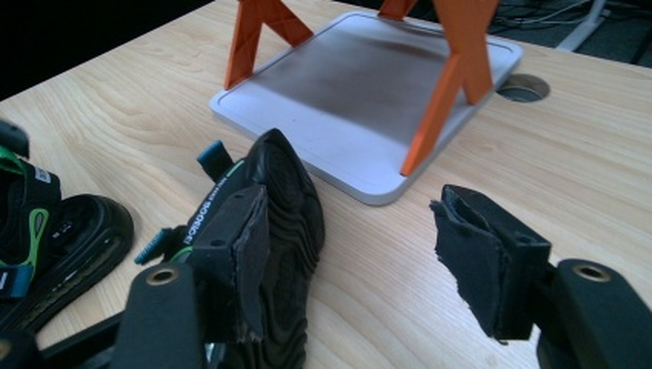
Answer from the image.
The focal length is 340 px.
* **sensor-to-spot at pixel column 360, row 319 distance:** 203 mm
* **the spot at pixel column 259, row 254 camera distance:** 86 mm
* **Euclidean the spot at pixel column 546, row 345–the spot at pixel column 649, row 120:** 318 mm
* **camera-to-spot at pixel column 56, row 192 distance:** 242 mm
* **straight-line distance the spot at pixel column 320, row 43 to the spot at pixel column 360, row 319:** 341 mm
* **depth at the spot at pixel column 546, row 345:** 66 mm
